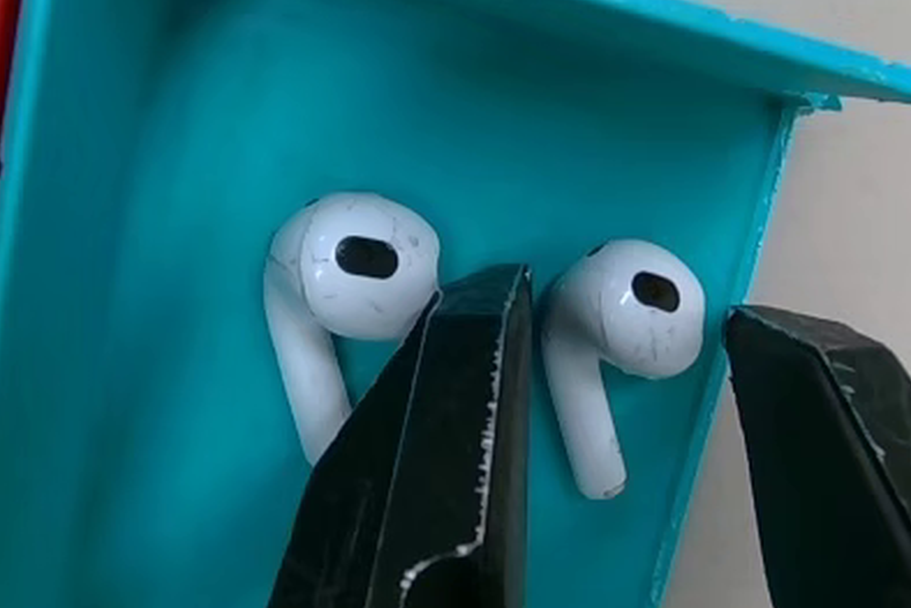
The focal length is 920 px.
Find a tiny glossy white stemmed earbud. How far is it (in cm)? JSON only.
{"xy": [627, 306], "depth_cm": 9.7}
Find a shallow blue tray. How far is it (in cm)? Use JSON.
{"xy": [246, 47], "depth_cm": 9.4}
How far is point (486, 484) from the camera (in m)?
0.063
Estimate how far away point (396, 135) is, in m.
0.100
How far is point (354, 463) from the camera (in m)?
0.067
